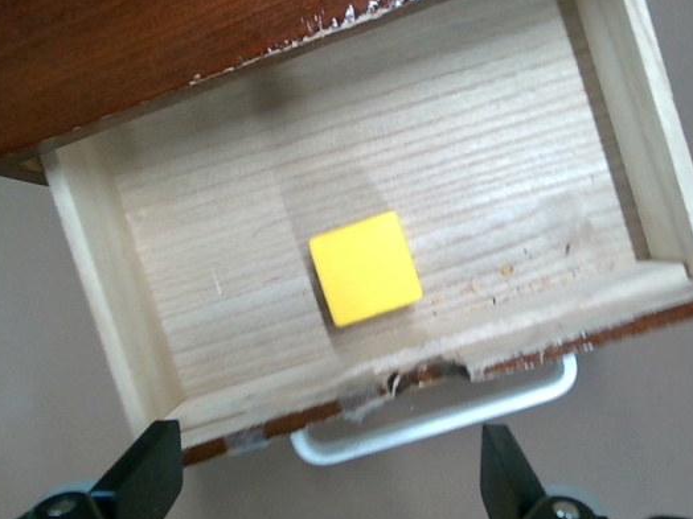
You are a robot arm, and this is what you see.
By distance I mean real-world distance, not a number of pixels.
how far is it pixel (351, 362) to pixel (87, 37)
21 centimetres
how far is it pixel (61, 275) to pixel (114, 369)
22 centimetres
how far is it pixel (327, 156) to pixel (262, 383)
14 centimetres
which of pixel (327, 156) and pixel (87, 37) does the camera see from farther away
pixel (327, 156)
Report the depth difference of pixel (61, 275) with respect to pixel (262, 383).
15 centimetres
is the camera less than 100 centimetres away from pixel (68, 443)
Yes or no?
yes
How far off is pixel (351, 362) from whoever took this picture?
30 centimetres
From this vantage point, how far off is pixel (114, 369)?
28 centimetres
